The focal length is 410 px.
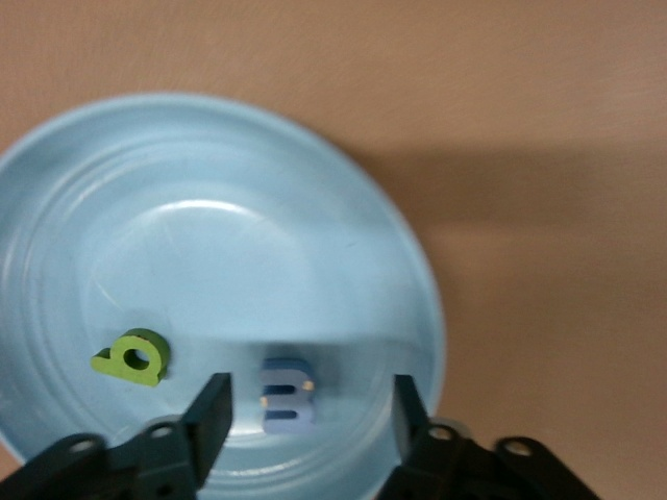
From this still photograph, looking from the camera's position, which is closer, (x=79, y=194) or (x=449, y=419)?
(x=79, y=194)

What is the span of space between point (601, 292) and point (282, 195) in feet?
0.469

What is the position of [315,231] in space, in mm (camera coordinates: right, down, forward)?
(-9, -9, 167)

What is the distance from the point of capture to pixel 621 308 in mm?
176

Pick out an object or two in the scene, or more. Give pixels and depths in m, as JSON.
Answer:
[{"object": "green letter", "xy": [131, 356], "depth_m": 0.181}, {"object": "blue letter", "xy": [287, 394], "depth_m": 0.178}, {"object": "blue plate", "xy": [344, 208], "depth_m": 0.158}]

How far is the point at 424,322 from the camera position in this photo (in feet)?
0.514

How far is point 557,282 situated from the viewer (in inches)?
6.84

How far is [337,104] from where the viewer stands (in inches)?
6.23

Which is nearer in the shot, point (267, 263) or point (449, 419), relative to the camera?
point (267, 263)

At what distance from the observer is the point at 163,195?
166mm

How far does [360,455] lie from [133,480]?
11.8 centimetres

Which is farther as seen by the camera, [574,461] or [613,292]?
[574,461]

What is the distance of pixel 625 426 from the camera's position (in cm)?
19.1

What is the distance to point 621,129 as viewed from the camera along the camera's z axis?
0.512 ft

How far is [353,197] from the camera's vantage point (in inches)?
5.89

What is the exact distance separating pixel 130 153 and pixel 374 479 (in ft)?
0.554

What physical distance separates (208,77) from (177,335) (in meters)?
0.112

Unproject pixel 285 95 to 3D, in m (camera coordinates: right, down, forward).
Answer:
(-0.020, -0.063, 0.158)
